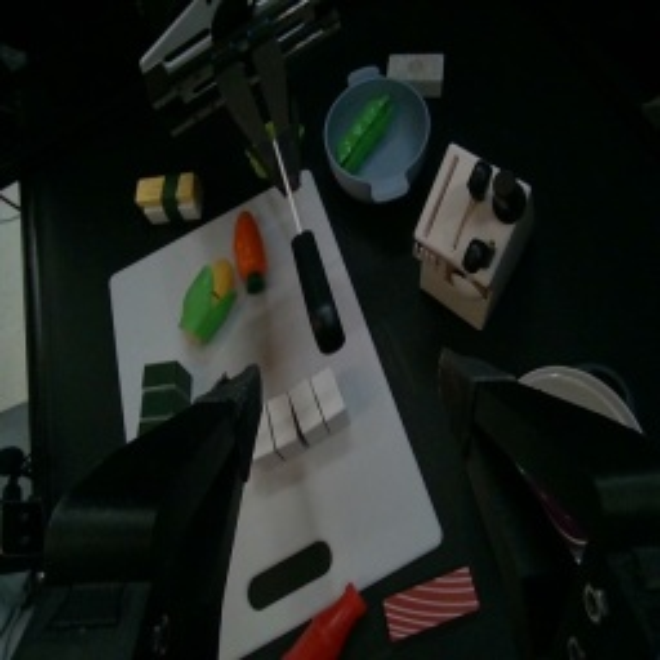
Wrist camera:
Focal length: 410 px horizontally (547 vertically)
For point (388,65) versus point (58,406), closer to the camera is point (58,406).
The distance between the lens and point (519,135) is 509 mm.
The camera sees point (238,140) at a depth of 580 mm.
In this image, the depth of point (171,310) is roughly 495 mm.
